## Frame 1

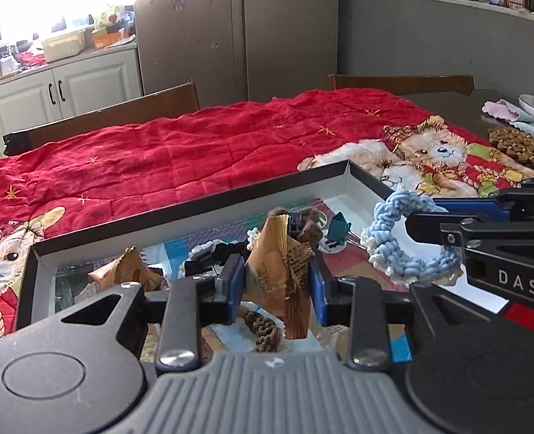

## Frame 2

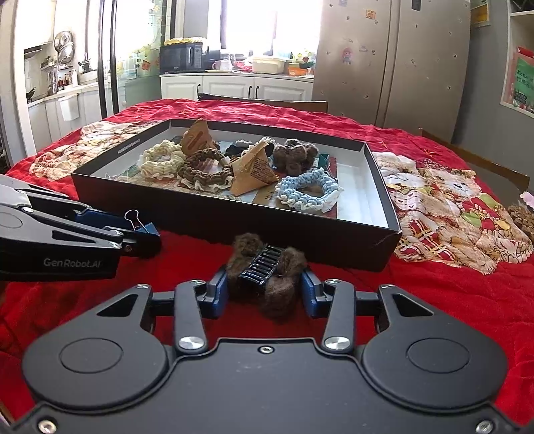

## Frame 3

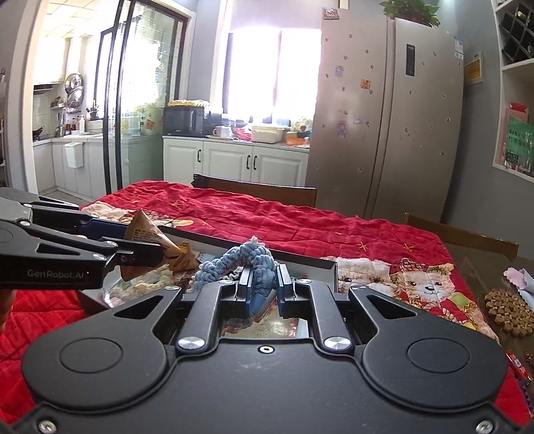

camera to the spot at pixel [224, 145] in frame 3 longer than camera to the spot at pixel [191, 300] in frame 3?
yes
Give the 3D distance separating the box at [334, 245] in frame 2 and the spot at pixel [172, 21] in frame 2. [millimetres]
Roughly 2688 millimetres in a straight line.
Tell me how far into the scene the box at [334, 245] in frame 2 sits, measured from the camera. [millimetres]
Somewhere near 176 millimetres.
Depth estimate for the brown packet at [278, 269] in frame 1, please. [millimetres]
144 millimetres.
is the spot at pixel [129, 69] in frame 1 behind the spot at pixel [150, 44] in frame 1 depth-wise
yes
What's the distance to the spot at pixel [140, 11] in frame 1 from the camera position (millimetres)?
The depth is 1034 millimetres.
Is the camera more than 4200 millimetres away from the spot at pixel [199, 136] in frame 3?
no
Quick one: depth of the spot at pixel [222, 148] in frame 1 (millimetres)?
Looks like 438 millimetres.
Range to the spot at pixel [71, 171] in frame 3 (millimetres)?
The spot at pixel [71, 171] in frame 3 sits about 2483 millimetres away.
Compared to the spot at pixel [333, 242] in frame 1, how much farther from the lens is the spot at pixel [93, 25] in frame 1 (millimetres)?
1133 millimetres farther.
